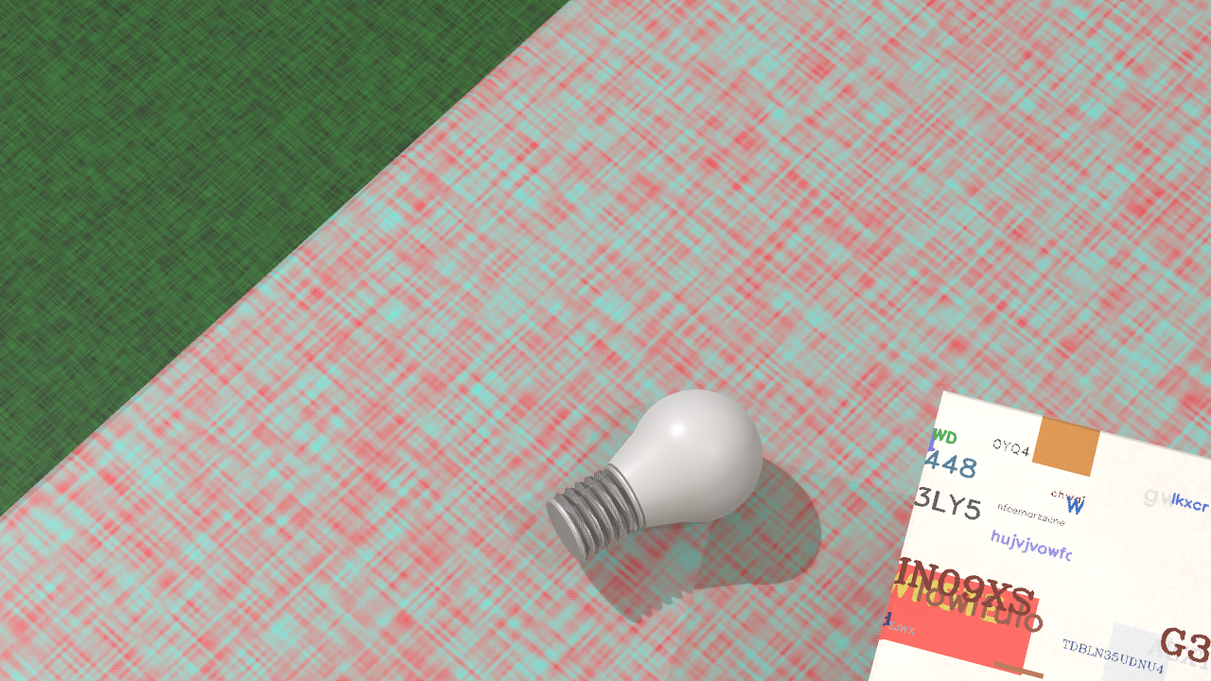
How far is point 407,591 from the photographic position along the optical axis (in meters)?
0.618

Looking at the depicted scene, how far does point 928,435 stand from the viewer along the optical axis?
2.082ft

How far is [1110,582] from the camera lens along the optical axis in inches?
21.42

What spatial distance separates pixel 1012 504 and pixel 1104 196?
0.419 feet

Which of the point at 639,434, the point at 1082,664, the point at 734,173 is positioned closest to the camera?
the point at 1082,664

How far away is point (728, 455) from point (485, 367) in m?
0.060

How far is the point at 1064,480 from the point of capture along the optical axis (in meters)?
0.552

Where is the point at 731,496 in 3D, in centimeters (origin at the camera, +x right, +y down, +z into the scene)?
(2.4, 2.9, 61.0)

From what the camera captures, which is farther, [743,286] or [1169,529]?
[743,286]

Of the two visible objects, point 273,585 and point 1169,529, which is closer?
point 1169,529

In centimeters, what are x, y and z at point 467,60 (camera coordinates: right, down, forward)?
(-6.9, -14.0, 161.9)

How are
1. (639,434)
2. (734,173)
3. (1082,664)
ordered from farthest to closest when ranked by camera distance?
(734,173) > (639,434) > (1082,664)

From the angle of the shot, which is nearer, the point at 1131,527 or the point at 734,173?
the point at 1131,527

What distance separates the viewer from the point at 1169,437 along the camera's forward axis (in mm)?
635

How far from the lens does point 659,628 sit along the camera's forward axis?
61.6 centimetres

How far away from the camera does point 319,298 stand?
64.6 centimetres

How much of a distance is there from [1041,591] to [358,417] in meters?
0.155

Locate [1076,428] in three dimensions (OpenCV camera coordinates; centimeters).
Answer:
(8.1, 1.5, 55.7)

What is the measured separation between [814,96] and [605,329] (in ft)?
0.228

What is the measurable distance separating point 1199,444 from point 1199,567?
0.093 metres

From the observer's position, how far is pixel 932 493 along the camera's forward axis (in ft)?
1.807

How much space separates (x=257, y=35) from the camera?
162.3 centimetres
